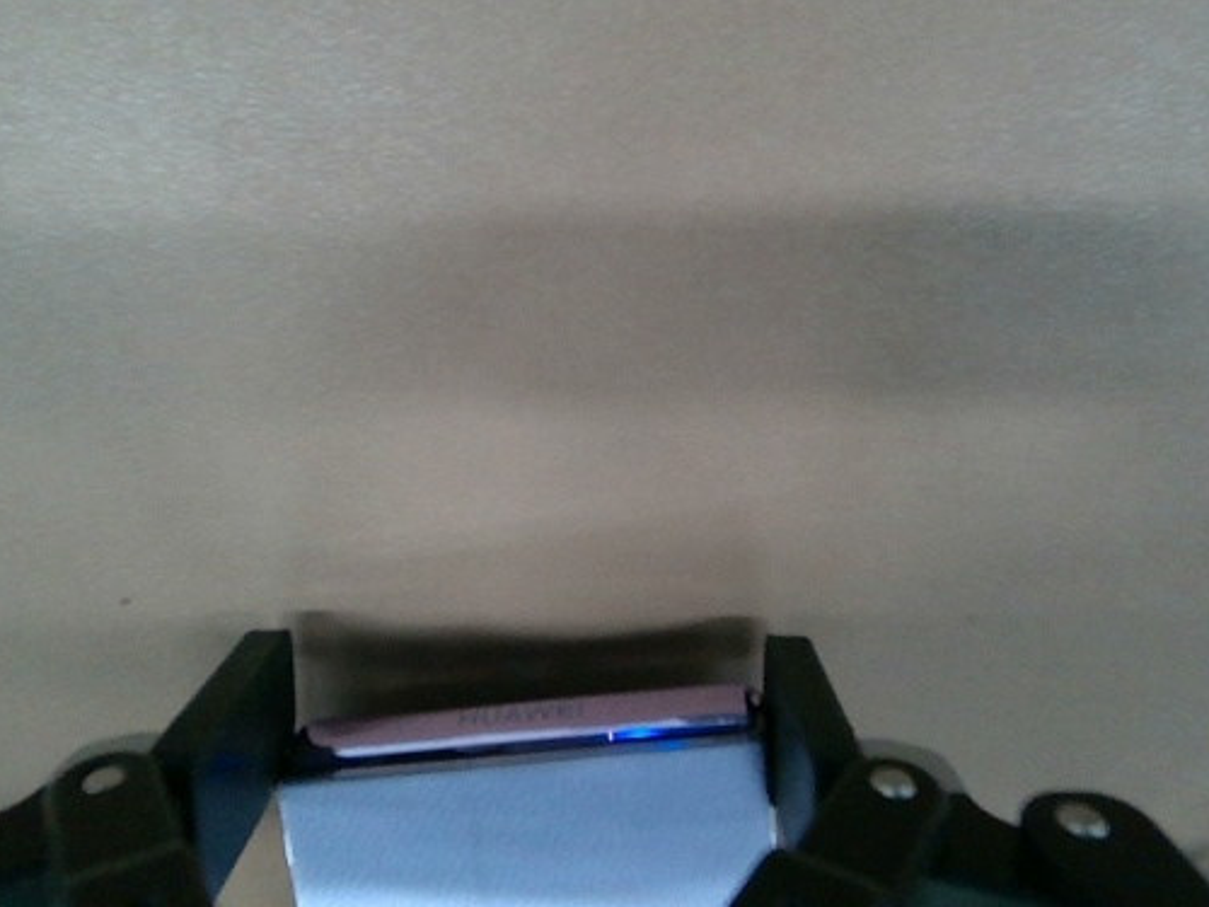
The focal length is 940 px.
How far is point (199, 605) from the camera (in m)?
0.153
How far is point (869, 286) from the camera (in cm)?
14.6
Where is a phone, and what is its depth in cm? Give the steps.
Pixel: (525, 734)
Endpoints: (297, 752), (756, 706)
Size in the image = √((756 − 297)² + (752 − 706)²) = 461 px
True size ≈ 6.8 cm
Distance = focal length × true size ÷ size in the image = 940 × 6.8 ÷ 461 = 13.9 cm
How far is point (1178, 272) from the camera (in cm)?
14.6
